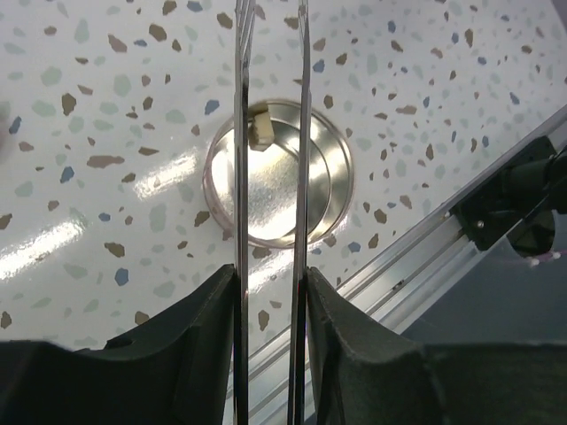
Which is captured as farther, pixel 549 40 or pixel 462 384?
pixel 549 40

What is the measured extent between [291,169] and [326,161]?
0.04 metres

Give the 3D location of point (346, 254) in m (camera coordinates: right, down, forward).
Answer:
(0.064, 0.044, 0.386)

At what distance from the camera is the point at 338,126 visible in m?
0.40

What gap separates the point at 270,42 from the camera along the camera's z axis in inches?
14.88

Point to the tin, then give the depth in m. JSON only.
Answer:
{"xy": [331, 190], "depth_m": 0.356}

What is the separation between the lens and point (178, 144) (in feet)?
1.11

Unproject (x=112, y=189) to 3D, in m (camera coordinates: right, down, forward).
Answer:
(-0.163, -0.023, 0.317)

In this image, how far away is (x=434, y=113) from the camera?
441 mm

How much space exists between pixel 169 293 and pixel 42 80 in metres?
0.22

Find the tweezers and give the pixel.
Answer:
[241,177]

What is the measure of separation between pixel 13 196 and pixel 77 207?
4.9 centimetres

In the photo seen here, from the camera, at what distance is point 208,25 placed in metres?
0.36

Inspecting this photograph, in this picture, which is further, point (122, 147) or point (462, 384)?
point (122, 147)

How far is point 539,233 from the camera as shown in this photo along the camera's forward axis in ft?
1.53

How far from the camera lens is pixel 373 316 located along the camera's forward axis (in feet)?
1.27

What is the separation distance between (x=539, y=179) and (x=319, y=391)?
0.43 metres

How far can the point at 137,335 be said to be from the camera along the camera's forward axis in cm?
7.7

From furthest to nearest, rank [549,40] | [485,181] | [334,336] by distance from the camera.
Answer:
[549,40]
[485,181]
[334,336]
